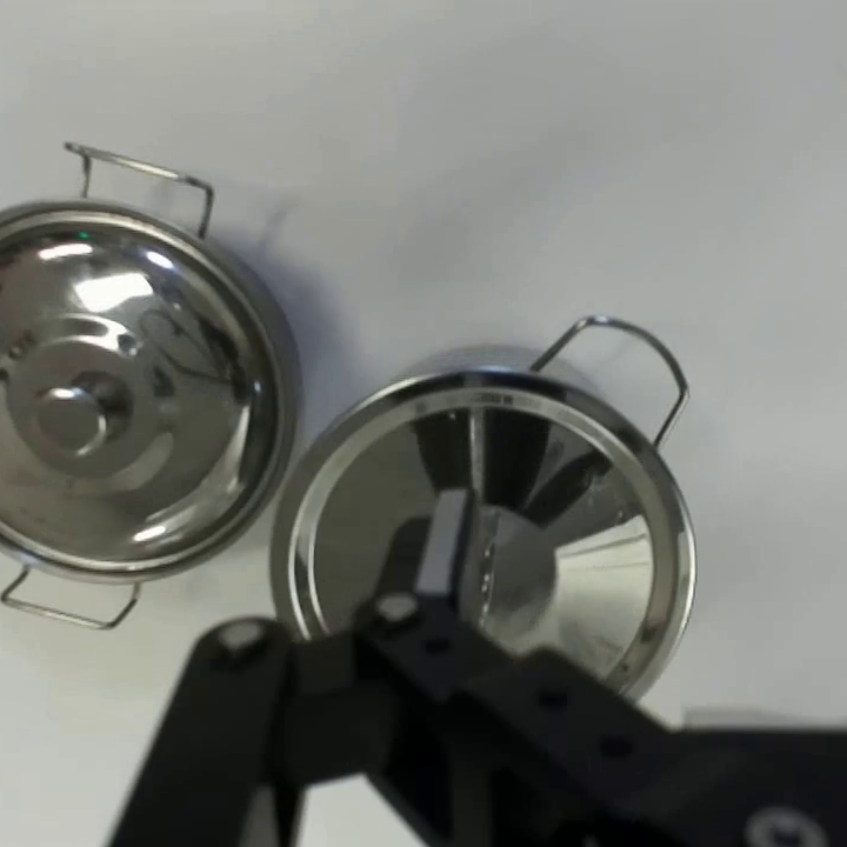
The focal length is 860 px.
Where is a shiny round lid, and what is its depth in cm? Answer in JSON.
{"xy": [95, 386], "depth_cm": 21.3}
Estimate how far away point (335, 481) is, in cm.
20.3
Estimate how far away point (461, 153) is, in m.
0.243
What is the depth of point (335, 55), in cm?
23.6
